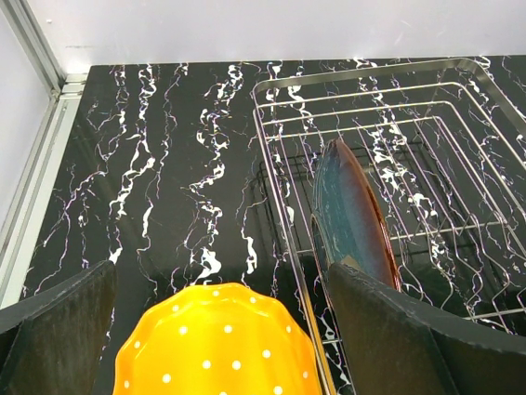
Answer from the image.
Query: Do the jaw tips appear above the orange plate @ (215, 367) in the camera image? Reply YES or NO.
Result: YES.
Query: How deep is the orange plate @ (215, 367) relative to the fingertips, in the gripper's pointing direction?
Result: Looking down the gripper's axis, the fingertips are behind the orange plate @ (215, 367) by 0.043 m.
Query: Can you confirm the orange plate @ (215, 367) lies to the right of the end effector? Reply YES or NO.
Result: NO.
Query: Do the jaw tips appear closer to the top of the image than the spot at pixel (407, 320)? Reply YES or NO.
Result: YES.
